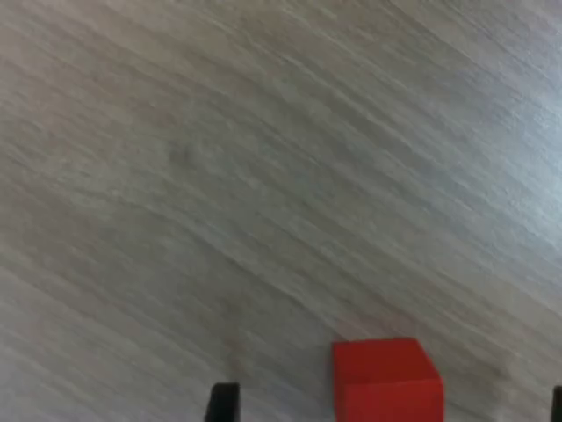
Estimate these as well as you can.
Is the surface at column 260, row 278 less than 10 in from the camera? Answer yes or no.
Yes.
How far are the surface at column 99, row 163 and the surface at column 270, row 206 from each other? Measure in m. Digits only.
0.048
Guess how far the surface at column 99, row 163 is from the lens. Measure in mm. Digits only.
148
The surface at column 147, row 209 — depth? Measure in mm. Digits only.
151
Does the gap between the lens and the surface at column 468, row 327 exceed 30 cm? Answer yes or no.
No.
